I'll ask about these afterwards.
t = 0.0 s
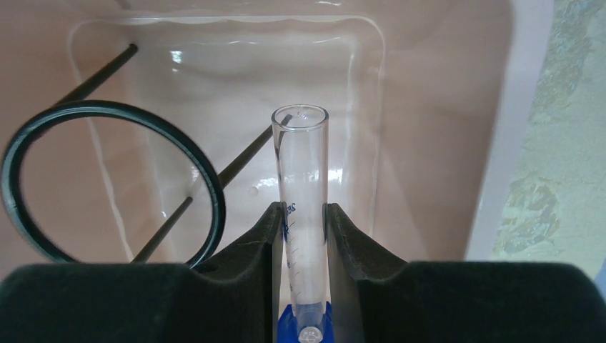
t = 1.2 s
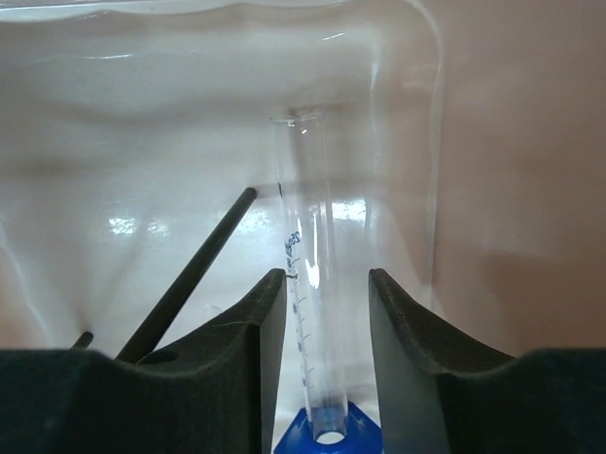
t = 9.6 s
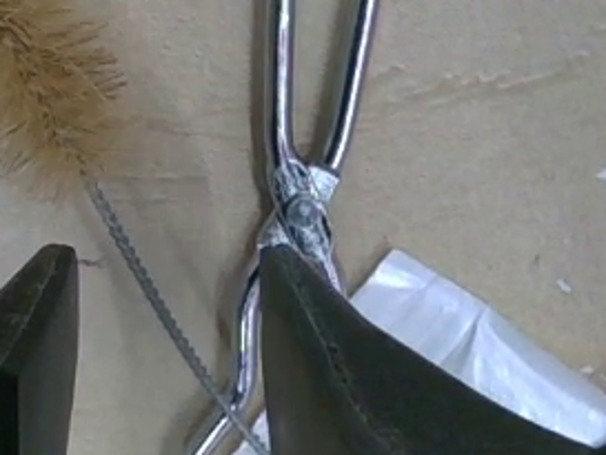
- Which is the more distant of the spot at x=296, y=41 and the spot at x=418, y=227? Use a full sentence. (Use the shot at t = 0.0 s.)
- Of the spot at x=296, y=41 and the spot at x=418, y=227, the one sitting further away is the spot at x=296, y=41.
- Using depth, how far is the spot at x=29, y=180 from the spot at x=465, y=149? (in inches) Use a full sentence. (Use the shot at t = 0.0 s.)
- The actual distance between the spot at x=29, y=180 and the spot at x=465, y=149 is close to 7.8 inches.
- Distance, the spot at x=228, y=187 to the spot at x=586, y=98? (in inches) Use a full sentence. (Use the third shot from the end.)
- A string stretched from the spot at x=228, y=187 to the spot at x=586, y=98 would measure 11.8 inches.
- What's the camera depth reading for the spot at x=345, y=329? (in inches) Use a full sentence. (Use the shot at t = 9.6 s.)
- Relative to the camera, the spot at x=345, y=329 sits at a depth of 4.2 inches.
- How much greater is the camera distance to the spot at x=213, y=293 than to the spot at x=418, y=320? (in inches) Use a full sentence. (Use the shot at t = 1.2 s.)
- Compared with the spot at x=418, y=320, the spot at x=213, y=293 is farther from the lens by 4.1 inches.
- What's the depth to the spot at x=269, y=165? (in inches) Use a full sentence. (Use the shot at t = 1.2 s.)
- From the lens, the spot at x=269, y=165 is about 6.9 inches away.
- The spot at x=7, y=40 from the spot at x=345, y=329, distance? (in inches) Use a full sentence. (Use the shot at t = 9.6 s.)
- Measured point to point, the spot at x=7, y=40 and the spot at x=345, y=329 are 3.2 inches apart.
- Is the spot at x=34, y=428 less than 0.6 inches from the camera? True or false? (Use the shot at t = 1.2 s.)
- false
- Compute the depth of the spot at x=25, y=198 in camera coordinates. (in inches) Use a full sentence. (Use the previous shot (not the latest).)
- The z-distance from the camera to the spot at x=25, y=198 is 6.8 inches.
